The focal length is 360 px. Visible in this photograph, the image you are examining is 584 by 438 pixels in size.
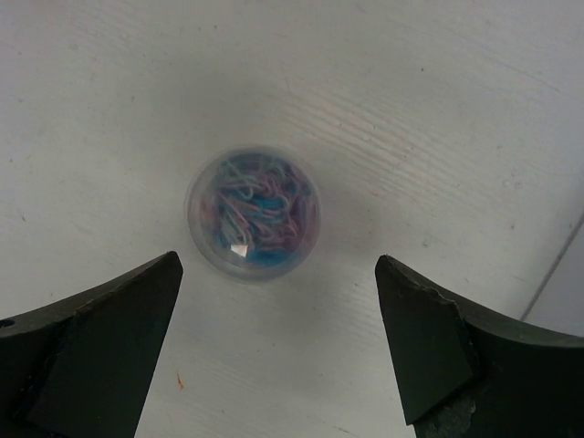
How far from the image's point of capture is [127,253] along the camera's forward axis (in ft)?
0.693

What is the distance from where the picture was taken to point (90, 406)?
3.39 inches

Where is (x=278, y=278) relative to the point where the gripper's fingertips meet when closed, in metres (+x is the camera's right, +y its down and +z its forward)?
(-0.002, 0.015, 0.059)

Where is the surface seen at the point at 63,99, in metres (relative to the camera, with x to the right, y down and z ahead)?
(-0.127, -0.069, 0.196)

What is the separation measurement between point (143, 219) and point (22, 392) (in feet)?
0.493

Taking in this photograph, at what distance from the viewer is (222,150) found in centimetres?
19.6

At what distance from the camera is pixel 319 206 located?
0.199 metres

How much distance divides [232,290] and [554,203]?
0.607 feet

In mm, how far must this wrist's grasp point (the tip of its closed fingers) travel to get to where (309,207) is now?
58

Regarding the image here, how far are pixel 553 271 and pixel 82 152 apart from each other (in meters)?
0.272

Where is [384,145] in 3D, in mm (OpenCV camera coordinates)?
(49, -42, 191)

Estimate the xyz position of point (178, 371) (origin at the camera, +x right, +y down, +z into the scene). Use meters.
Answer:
(-0.072, 0.093, 0.224)

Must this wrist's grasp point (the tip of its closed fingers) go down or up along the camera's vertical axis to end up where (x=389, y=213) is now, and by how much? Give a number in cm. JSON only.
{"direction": "up", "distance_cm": 2.2}

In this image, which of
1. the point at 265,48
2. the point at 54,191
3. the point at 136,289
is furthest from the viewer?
the point at 54,191

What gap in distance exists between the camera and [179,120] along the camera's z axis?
0.639 feet

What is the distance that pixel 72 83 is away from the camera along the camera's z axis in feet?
0.638

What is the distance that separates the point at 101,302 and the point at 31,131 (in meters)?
0.164

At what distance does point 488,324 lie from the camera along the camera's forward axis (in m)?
0.079

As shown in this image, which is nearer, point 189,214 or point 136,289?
point 136,289

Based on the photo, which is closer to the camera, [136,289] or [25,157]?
[136,289]

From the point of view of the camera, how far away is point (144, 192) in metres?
0.204

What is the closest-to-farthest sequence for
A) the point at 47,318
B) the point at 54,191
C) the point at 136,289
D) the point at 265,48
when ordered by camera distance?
the point at 47,318 → the point at 136,289 → the point at 265,48 → the point at 54,191

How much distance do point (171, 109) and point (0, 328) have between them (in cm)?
14.6

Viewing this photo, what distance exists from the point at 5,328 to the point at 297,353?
166 mm

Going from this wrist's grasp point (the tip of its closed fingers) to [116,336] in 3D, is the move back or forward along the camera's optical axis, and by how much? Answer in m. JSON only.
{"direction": "back", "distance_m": 0.051}

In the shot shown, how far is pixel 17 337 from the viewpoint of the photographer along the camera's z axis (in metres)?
0.064

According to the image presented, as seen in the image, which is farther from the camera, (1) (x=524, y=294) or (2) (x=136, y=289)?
(1) (x=524, y=294)
